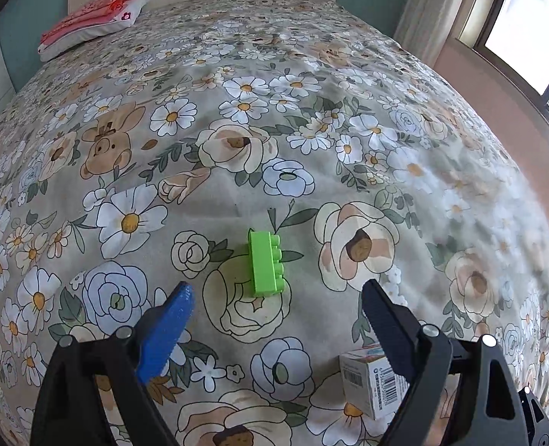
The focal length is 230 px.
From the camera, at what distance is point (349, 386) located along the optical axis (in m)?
0.127

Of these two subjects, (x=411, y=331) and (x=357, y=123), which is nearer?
(x=411, y=331)

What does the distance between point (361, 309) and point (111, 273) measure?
0.208m

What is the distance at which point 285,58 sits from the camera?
0.384 metres

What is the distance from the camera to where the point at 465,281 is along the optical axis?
0.594ft

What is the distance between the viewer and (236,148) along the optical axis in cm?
22.9

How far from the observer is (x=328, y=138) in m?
0.256

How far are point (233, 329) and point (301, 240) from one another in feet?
0.284

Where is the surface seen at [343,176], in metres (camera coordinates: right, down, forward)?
(0.070, -0.047, 0.227)

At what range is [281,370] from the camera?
0.464ft

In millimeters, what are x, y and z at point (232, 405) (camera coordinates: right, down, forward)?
(-31, 130, 126)

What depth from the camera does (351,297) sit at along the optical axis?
0.554ft

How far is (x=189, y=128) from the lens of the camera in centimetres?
24.6

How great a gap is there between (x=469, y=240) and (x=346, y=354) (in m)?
0.206

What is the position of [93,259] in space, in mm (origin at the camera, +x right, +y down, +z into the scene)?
(-161, 33, 159)

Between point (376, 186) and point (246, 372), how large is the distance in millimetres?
211

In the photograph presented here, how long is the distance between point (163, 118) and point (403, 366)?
33.1cm

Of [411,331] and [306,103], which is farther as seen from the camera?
[306,103]

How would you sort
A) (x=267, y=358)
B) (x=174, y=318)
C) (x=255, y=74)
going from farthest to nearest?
(x=255, y=74)
(x=267, y=358)
(x=174, y=318)

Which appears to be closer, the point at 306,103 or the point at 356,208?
the point at 356,208

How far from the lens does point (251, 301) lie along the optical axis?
0.162m

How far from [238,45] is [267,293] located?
1.754 ft

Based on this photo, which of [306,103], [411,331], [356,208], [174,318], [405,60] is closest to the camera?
[411,331]
